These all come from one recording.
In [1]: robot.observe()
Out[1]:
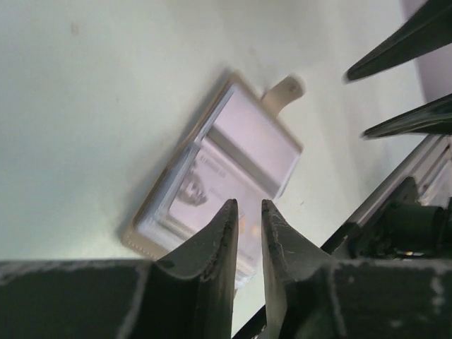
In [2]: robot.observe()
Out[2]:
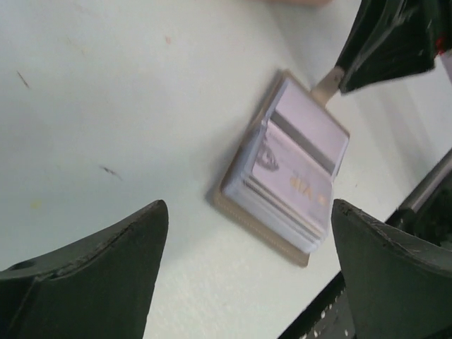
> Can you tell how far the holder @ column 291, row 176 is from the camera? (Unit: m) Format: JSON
{"answer_m": 0.248}
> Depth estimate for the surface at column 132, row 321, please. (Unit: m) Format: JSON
{"answer_m": 0.108}
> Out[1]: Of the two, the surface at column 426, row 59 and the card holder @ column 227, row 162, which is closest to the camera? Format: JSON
{"answer": "card holder @ column 227, row 162"}
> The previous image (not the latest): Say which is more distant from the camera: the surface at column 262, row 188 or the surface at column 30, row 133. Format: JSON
{"answer": "surface at column 262, row 188"}
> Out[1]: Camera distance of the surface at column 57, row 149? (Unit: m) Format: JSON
{"answer_m": 0.183}
